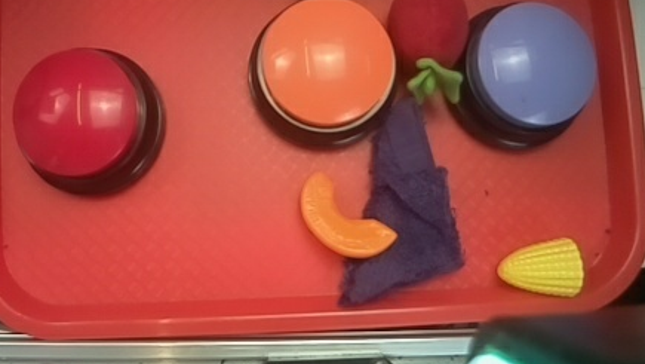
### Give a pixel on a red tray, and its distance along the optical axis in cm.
(175, 245), 29 centimetres

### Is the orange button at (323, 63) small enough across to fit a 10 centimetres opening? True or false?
true

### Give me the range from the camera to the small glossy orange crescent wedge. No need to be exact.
about 28 centimetres

